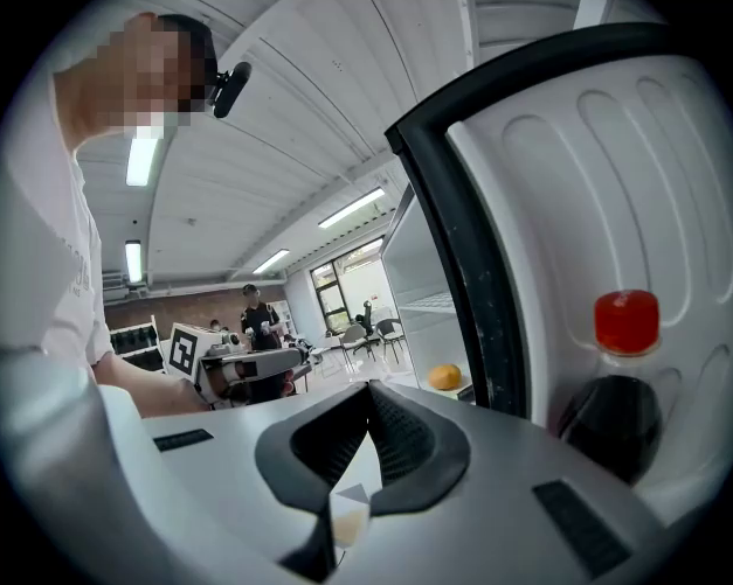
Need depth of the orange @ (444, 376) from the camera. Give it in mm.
About 405 millimeters.
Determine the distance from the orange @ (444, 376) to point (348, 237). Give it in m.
About 3.684 meters.
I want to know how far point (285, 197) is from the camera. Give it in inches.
About 86.8 inches.
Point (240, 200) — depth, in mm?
About 1864 millimeters.
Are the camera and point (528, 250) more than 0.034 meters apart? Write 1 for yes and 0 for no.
1
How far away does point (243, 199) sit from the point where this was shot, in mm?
About 1873 millimeters.
